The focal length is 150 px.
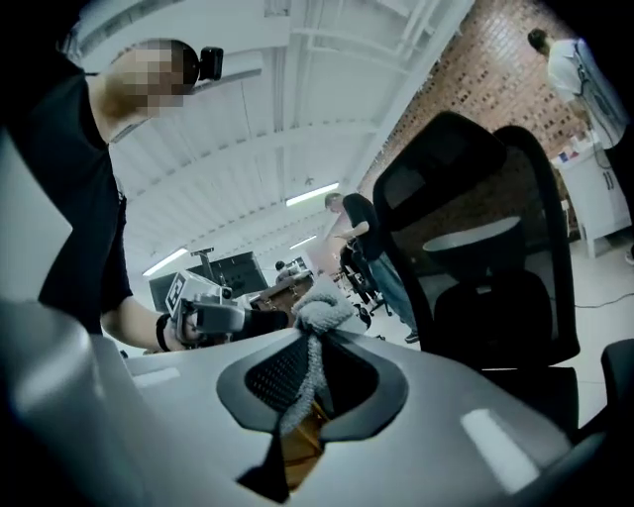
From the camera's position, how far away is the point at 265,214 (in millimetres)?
3151

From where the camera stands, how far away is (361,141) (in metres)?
2.409

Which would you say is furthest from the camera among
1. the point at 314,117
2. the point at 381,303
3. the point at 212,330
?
the point at 381,303

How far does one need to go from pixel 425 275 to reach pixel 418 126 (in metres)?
2.397

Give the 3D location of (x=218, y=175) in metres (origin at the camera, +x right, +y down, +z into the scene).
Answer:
(-1.425, -1.098, 1.768)

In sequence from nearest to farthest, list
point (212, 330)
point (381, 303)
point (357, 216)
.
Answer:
point (212, 330), point (357, 216), point (381, 303)

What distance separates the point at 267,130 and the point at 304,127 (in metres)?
0.523

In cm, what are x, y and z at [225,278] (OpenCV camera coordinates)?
(-94.1, 26.3, 136.5)

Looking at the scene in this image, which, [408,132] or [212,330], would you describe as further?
[408,132]

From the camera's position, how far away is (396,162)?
1.151 ft

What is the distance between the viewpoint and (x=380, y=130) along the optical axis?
2020 millimetres

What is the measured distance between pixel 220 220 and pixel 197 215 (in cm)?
50.2

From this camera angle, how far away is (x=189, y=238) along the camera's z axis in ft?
8.354

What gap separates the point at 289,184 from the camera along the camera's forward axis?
110.08 inches

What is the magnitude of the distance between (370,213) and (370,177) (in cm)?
202.9

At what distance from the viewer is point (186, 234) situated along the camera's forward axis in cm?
238.7

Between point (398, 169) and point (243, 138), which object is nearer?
point (398, 169)

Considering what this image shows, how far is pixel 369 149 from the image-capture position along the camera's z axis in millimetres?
2415

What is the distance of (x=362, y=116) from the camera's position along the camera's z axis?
188.0cm

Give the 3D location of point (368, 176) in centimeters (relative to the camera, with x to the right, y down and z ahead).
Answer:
(103.4, -159.1, 286.1)

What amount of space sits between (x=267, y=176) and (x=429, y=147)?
2.572 m

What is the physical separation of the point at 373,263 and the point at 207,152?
2247mm
